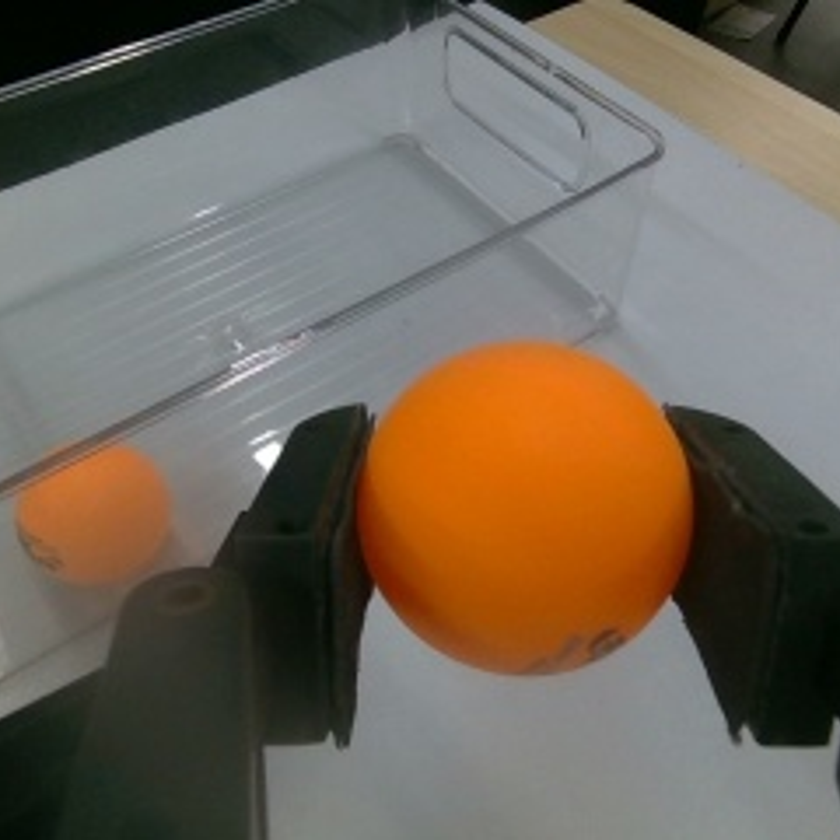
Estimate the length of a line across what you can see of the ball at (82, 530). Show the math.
Actual size ≈ 3.8 cm
Endpoints: (33, 555), (165, 489)
Size in pixels = √((165 − 33)² + (555 − 489)²) = 148 px
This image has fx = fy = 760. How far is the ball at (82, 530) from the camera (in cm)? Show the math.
Distance = focal length × actual size ÷ size in pixels = 760 × 3.8 ÷ 148 = 19.5 cm
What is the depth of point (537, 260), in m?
0.22
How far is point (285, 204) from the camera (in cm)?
33.1
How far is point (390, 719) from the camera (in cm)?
20.4
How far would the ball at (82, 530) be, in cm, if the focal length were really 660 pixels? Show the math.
Distance = focal length × actual size ÷ size in pixels = 660 × 3.8 ÷ 148 = 16.9 cm
